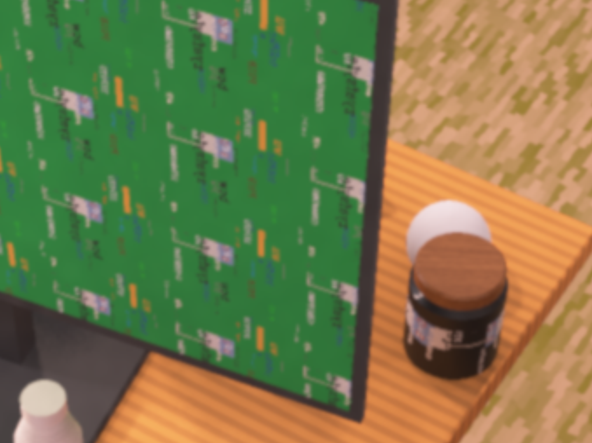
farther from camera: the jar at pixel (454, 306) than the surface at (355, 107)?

Yes.

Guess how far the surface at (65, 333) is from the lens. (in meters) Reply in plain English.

Relative to the camera, the surface at (65, 333) sits at a depth of 1.41 meters.

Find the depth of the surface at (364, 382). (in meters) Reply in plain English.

The surface at (364, 382) is at a depth of 1.22 meters.

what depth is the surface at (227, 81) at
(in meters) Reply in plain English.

Seen from the camera, the surface at (227, 81) lies at a depth of 1.07 meters.

